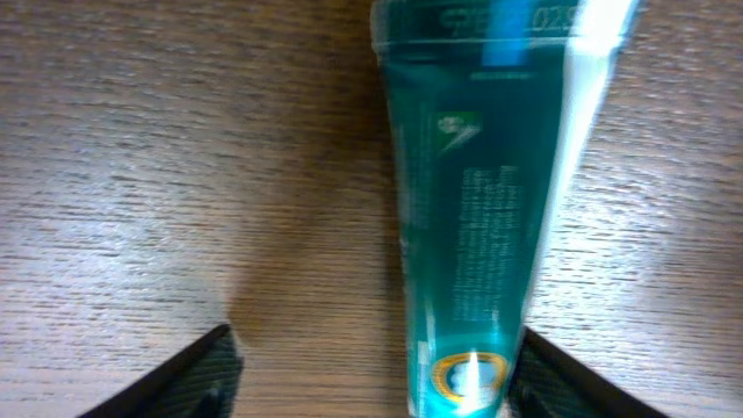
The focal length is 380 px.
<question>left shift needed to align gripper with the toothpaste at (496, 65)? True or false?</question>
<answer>false</answer>
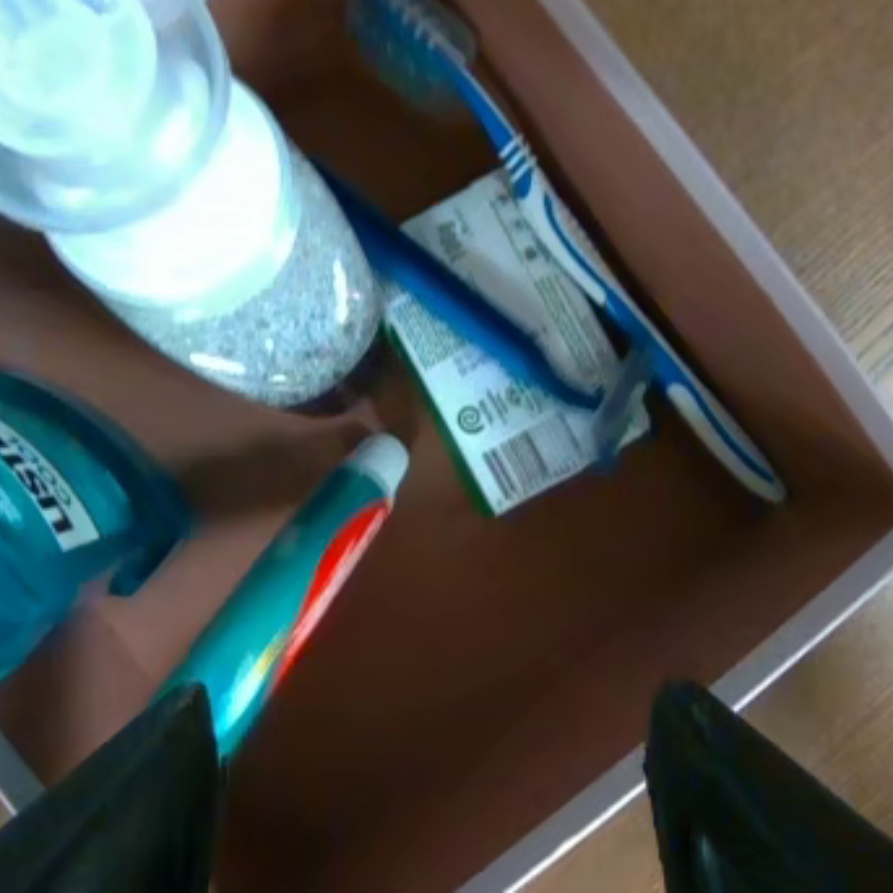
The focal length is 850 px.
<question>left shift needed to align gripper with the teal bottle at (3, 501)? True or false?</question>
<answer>true</answer>
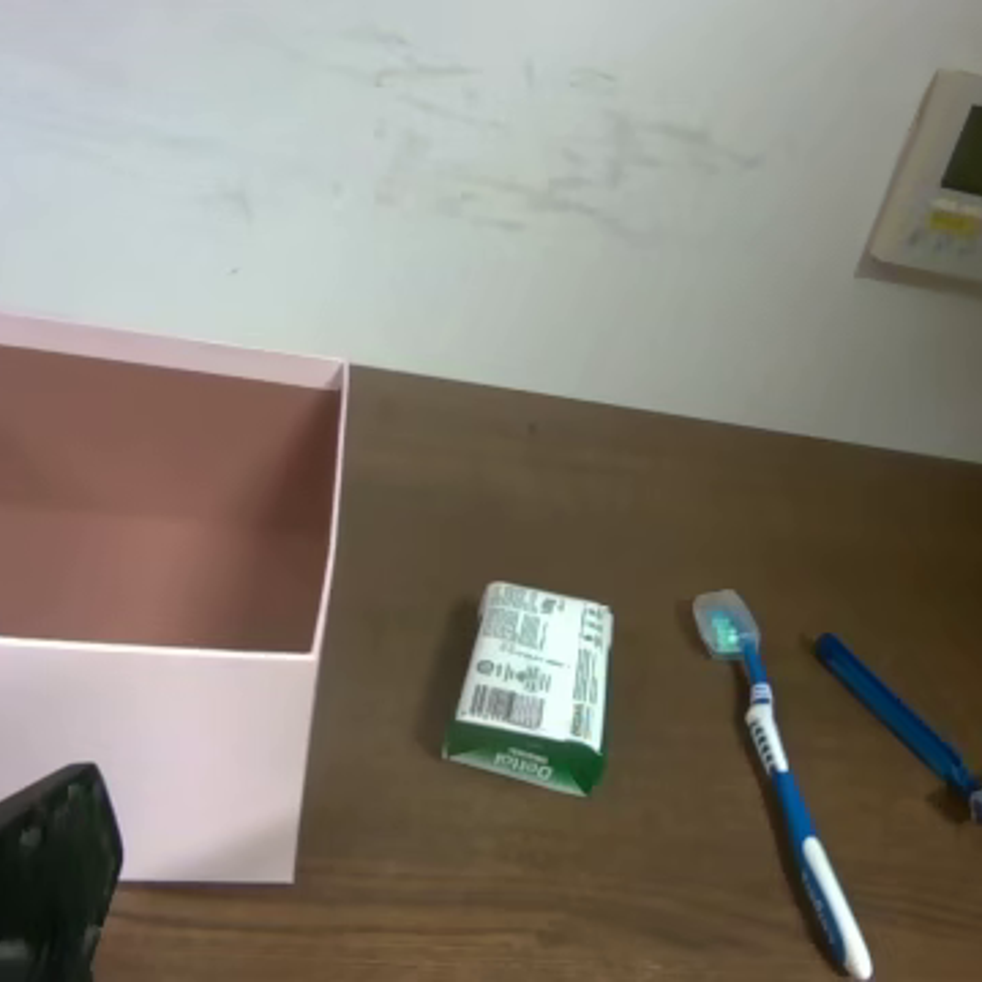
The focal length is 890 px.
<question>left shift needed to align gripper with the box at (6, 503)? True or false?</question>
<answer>true</answer>
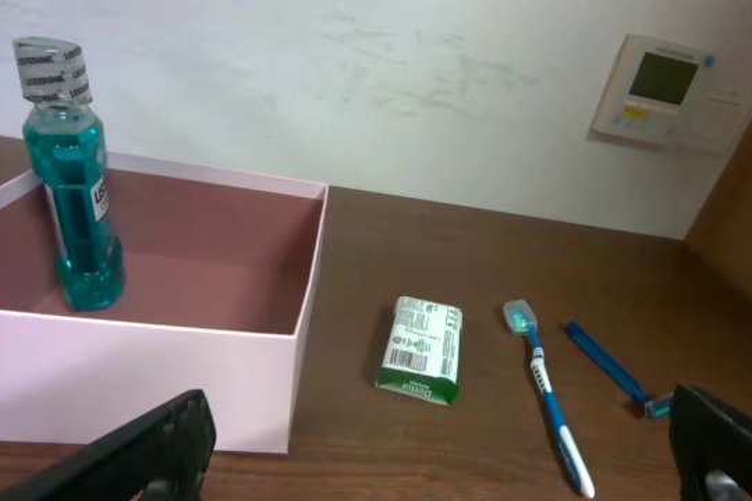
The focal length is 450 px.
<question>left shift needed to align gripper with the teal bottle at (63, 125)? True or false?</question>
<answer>true</answer>
